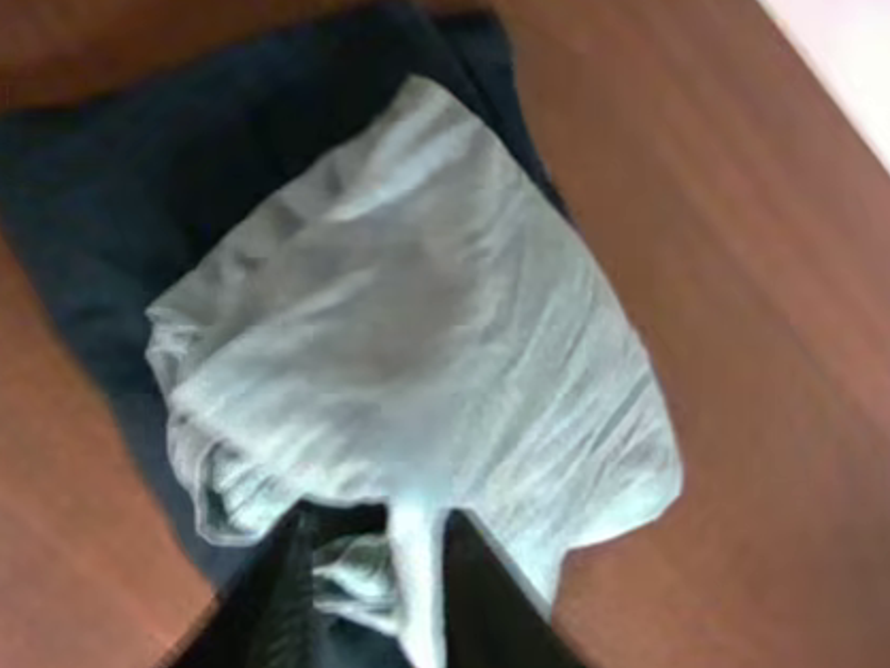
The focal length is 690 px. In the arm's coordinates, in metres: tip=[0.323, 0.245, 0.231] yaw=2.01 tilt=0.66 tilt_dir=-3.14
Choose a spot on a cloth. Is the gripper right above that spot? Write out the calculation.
Cloth: pixel (403, 364)
Spot straight below the gripper: (239, 449)
Error right in the picture ≈ 0.059 m
Error up in the picture ≈ 0.032 m
Picture right, in the arm's axes = (cos(yaw), sin(yaw)) = (cos(2.01), sin(2.01)) = (-0.425, 0.905)
Picture up, in the arm's axes = (-sin(yaw), cos(yaw)) = (-0.905, -0.425)
Move = error right × picture right + error up × picture up = 0.059 × (-0.425, 0.905) + 0.032 × (-0.905, -0.425) = (-0.054, 0.040) m
New position = tip + move = (0.323, 0.245) + (-0.054, 0.040) = (0.269, 0.285) m
Distance to move = √((-0.054)² + 0.040²) = 0.067 m
Lined up (within 0.02 m)? 0.067 ≥ 0.02, so no
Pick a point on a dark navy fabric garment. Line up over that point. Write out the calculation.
Dark navy fabric garment: pixel (122, 175)
Spot straight below the gripper: (239, 449)
Error right in the picture ≈ -0.047 m
Error up in the picture ≈ 0.107 m
Picture right, in the arm's axes = (cos(yaw), sin(yaw)) = (cos(2.01), sin(2.01)) = (-0.425, 0.905)
Picture up, in the arm's axes = (-sin(yaw), cos(yaw)) = (-0.905, -0.425)
Move = error right × picture right + error up × picture up = -0.047 × (-0.425, 0.905) + 0.107 × (-0.905, -0.425) = (-0.077, -0.088) m
New position = tip + move = (0.323, 0.245) + (-0.077, -0.088) = (0.246, 0.157) m
Distance to move = √((-0.077)² + (-0.088)²) = 0.117 m
Already lined up (within 0.02 m)? 0.117 ≥ 0.02, so no
